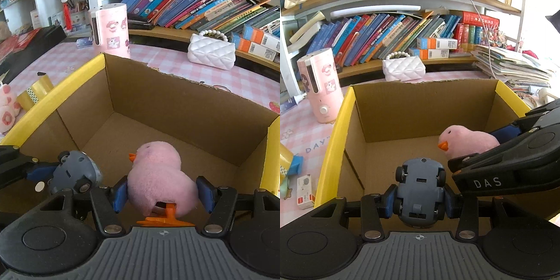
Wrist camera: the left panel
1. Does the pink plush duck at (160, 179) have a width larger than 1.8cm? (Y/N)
Y.
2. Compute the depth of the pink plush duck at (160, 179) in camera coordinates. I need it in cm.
Approximately 11.5cm.
